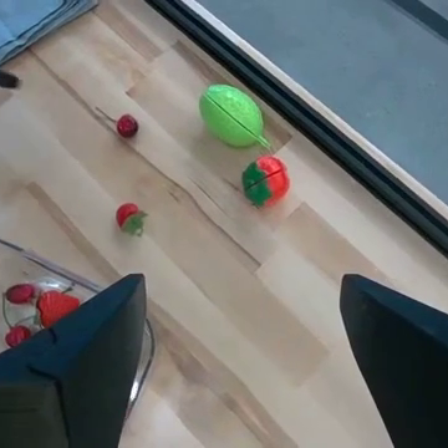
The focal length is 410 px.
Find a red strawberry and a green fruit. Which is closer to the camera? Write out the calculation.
Red strawberry: pixel (56, 304), depth ≈ 34.4 cm
Green fruit: pixel (227, 106), depth ≈ 37.9 cm
Depths: 34.4 < 37.9
Closer: red strawberry
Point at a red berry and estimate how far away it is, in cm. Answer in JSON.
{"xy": [20, 293], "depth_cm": 36.0}
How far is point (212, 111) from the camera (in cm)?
38.3
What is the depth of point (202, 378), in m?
0.351
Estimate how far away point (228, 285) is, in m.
0.374
